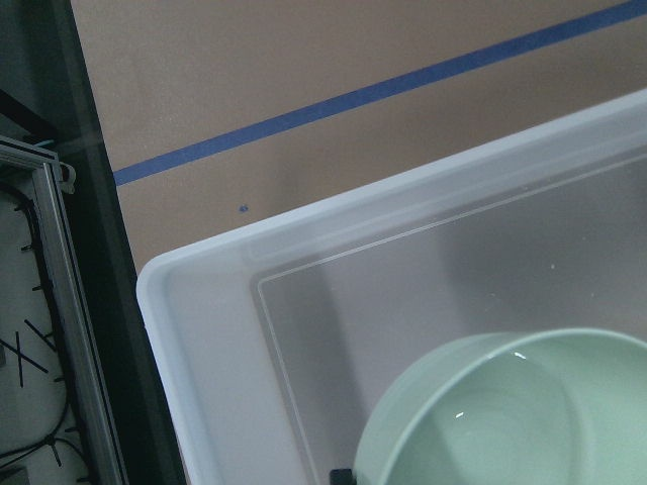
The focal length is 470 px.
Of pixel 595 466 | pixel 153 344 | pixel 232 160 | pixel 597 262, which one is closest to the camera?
pixel 153 344

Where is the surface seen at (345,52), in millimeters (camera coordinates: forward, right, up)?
(279, 13, 115)

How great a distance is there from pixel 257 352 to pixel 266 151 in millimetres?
121

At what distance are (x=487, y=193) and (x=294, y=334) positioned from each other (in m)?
0.14

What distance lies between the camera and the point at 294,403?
27.6cm

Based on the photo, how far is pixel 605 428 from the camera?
0.20 meters

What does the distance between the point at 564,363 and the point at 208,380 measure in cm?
19.4

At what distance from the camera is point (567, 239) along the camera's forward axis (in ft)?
0.84

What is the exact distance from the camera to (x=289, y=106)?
0.28 metres

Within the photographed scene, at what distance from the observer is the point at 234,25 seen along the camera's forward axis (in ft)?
0.96

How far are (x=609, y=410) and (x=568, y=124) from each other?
0.12 meters

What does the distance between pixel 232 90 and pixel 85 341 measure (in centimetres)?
99.1

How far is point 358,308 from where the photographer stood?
0.27 meters

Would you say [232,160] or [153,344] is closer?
[153,344]

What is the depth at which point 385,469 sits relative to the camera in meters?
0.16

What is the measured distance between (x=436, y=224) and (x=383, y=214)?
1.18 inches

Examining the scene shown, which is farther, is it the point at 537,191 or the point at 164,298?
the point at 537,191

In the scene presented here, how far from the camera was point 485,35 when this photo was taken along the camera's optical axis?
0.27 meters

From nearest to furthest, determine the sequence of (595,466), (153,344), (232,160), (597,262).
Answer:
(153,344)
(595,466)
(597,262)
(232,160)

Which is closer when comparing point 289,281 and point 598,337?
point 598,337

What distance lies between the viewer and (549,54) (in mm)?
260

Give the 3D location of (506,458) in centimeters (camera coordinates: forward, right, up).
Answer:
(21.8, 8.5, -9.9)

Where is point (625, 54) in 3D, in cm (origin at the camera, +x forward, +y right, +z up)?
(25.4, 16.4, 10.4)
